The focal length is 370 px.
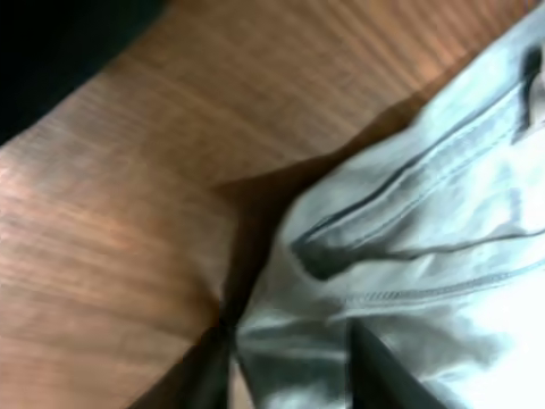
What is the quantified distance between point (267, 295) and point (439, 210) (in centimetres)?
5.0

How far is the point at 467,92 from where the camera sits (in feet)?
0.272

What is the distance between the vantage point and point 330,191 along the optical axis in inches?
3.33

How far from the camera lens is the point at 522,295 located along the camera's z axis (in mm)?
117

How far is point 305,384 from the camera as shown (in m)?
0.103

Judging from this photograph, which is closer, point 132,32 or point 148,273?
point 132,32

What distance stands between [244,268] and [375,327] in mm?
45

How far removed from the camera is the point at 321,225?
8.8 cm

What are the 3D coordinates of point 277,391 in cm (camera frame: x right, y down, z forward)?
(0.2, 5.2, 10.3)

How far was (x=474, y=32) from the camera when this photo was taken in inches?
3.13

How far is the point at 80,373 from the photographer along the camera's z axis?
92mm

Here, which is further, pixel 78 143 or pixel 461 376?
pixel 461 376

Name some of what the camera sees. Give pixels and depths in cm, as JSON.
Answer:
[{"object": "blue fabric", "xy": [292, 369], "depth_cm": 10.2}]

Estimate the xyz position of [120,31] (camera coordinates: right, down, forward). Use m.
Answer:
(-0.025, -0.029, 0.063)

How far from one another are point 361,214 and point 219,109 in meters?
0.042

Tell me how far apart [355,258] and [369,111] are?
0.122 feet

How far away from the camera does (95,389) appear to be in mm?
96
